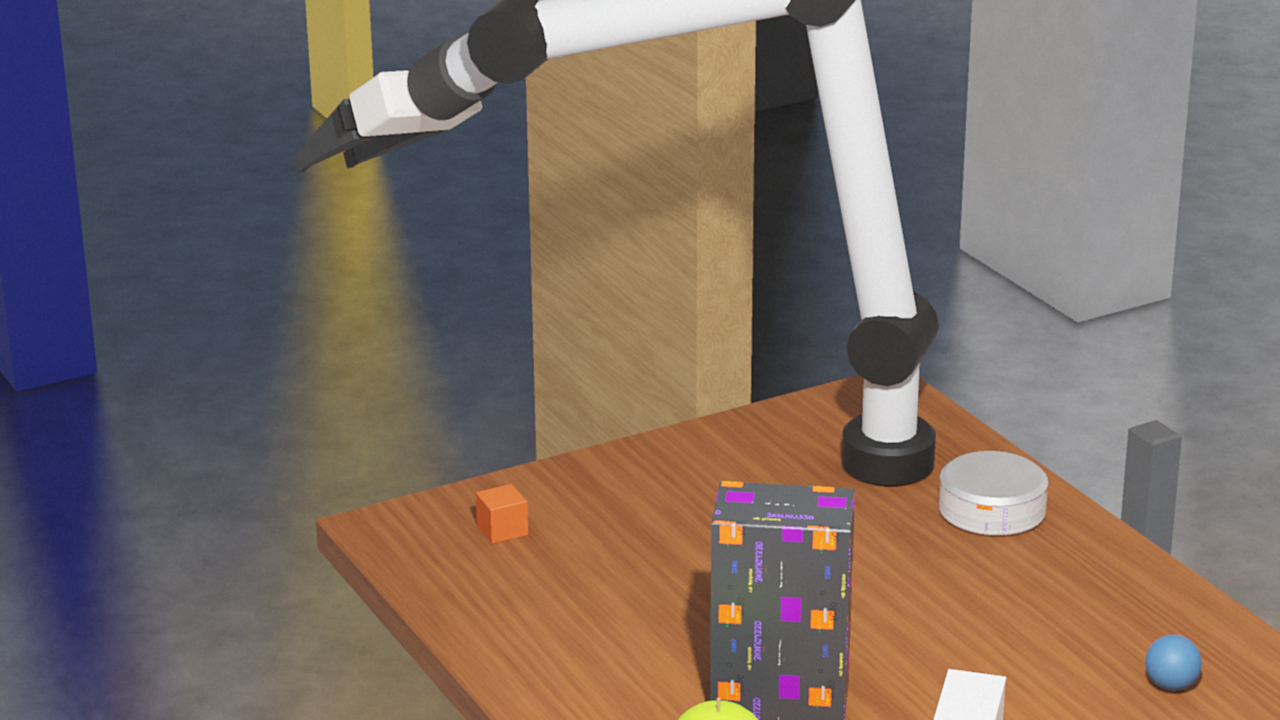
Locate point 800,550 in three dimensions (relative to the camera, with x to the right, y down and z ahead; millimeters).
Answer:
(109, 129, 1841)

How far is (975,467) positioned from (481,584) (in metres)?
0.408

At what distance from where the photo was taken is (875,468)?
2.199 metres

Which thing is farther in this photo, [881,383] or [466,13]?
[466,13]

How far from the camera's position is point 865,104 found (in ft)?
6.862

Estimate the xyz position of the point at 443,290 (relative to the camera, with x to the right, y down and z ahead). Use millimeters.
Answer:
(-319, -113, 4400)

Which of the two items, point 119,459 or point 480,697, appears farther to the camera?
point 119,459

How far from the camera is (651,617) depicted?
6.672ft

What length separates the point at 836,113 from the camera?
6.873 ft

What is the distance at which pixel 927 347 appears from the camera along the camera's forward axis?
7.160 feet

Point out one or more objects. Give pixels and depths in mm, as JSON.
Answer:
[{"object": "block", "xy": [501, 513], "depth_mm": 2123}, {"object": "can", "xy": [993, 493], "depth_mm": 2127}]

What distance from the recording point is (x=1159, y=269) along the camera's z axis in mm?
4312

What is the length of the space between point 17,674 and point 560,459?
1389mm

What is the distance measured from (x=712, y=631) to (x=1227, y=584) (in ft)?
6.060

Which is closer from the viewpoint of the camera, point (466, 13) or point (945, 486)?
point (945, 486)

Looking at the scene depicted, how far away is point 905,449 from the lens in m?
2.193

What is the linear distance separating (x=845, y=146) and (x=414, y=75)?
0.348 m

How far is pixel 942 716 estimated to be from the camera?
182.9cm
